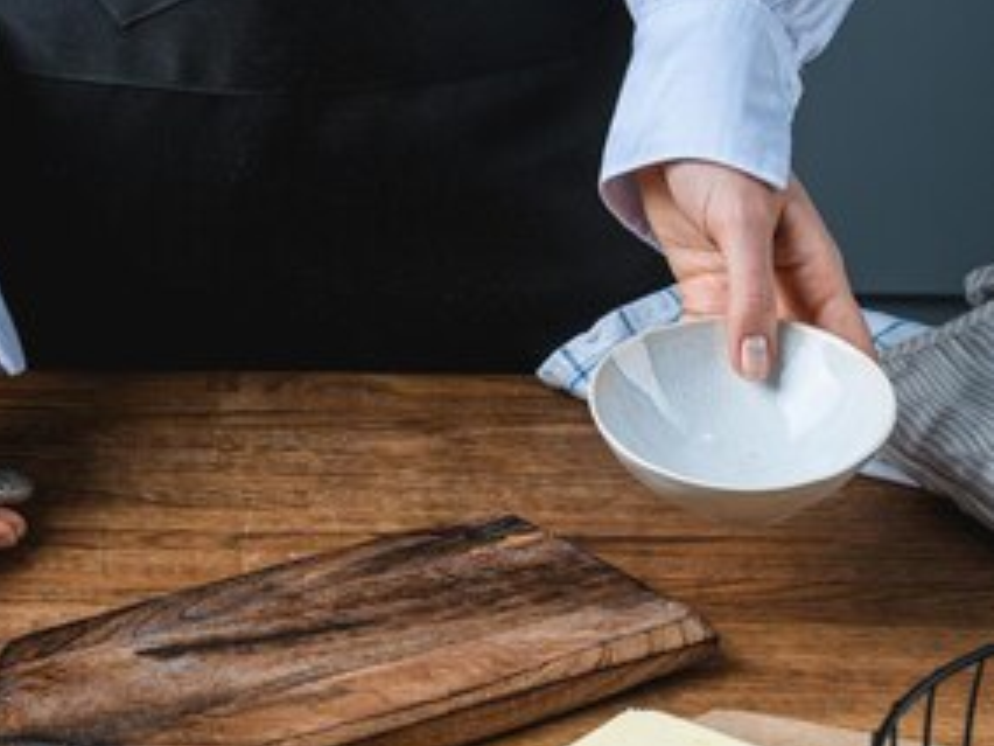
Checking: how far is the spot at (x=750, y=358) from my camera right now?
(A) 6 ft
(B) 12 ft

(A) 6 ft

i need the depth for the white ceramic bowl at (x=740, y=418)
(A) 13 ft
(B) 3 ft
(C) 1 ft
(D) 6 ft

(D) 6 ft

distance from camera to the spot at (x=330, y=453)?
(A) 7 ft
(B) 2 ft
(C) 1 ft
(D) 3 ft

(A) 7 ft

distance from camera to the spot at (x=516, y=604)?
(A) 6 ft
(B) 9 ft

(A) 6 ft

